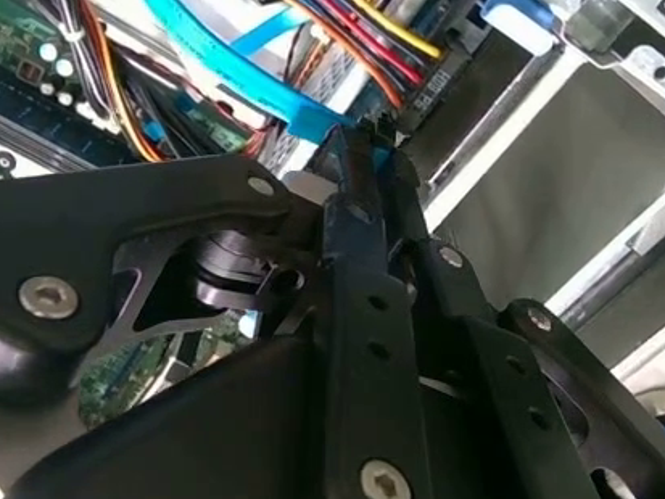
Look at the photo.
From the camera, how far is the spot at (454,372)? approx. 9.8 centimetres
nearer the camera? the spot at (136,298) or the spot at (232,496) the spot at (232,496)
Can you measure the spot at (174,477) to the spot at (232,496)? approx. 0.6 centimetres
What's the distance between the spot at (636,316) and the spot at (427,474)? approx. 12.3 centimetres
So how far away from us is the spot at (593,277) in this picture? approx. 17.2 centimetres
